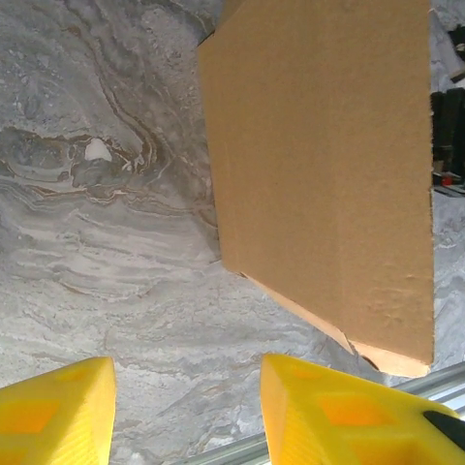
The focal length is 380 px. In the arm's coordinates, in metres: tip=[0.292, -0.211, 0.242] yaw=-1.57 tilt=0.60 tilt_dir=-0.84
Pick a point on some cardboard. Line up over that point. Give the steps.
Cardboard: pixel (316, 86)
Where the gripper would land: (53, 262)
Gap right in the image ≈ 0.099 m
Gap up in the image ≈ 0.100 m
Image right, in the arm's axes = (cos(yaw), sin(yaw)) = (cos(-1.57), sin(-1.57)) = (0.001, -1.000)
Image up, in the arm's axes = (-sin(yaw), cos(yaw)) = (1.000, 0.001)
Move = gap right × image right + gap up × image up = 0.099 × (0.001, -1.000) + 0.100 × (1.000, 0.001) = (0.100, -0.099) m
New position = tip + move = (0.292, -0.211) + (0.100, -0.099) = (0.392, -0.310) m
Distance to move = √(0.100² + (-0.099)²) = 0.141 m
Lined up before moving (within 0.02 m)? 0.141 ≥ 0.02, so no
